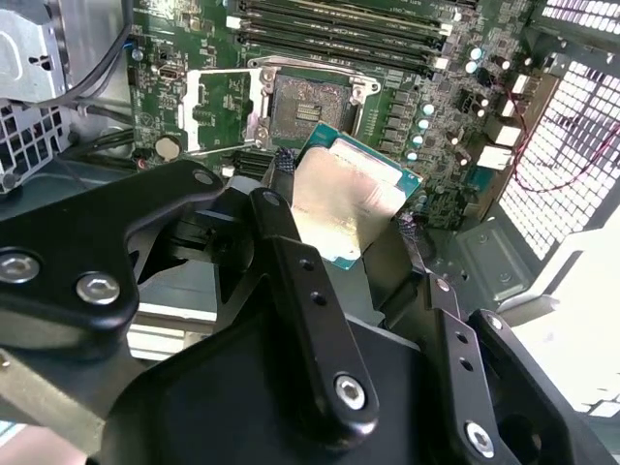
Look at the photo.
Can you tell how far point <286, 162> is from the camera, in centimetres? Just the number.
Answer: 13.7
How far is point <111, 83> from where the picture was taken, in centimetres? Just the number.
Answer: 31.4
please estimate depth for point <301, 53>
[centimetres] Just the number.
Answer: 28.2
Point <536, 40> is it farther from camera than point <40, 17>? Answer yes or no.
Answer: yes
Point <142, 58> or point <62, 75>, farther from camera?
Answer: point <142, 58>
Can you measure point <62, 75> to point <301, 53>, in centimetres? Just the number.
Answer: 15.7
